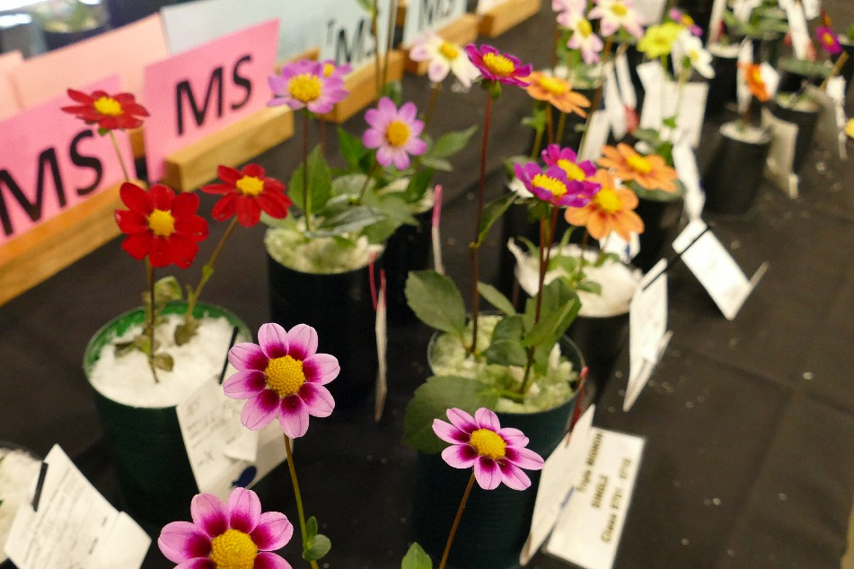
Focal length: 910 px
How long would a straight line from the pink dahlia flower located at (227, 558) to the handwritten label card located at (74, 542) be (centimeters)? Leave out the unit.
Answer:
15.0
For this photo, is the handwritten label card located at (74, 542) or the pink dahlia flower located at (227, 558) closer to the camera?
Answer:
pink dahlia flower
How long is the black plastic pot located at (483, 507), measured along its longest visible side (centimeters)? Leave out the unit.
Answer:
12.6
